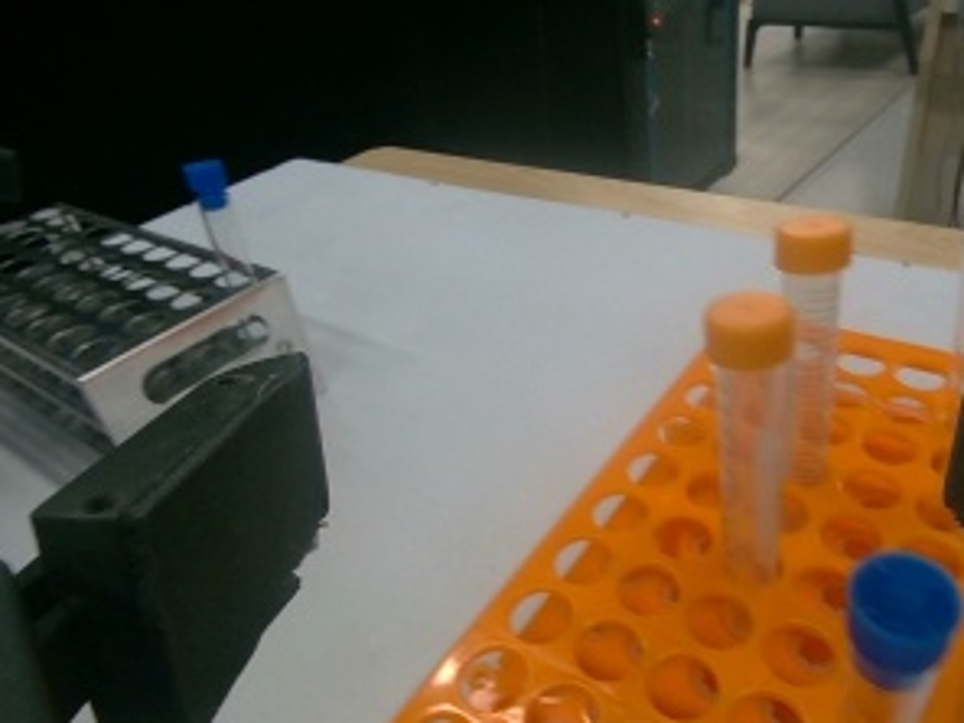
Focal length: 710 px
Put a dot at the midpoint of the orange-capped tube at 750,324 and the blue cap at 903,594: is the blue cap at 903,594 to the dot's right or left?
Right.

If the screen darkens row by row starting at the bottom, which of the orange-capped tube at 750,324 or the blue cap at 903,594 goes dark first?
The blue cap.

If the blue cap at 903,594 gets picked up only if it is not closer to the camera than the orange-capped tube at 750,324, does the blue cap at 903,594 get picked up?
No.

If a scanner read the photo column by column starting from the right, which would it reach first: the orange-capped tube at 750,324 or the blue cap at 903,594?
The blue cap.

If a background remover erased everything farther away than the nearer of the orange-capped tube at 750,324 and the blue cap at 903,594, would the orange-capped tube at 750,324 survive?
No.

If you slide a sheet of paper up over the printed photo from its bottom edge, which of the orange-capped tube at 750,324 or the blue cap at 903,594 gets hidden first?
The blue cap.

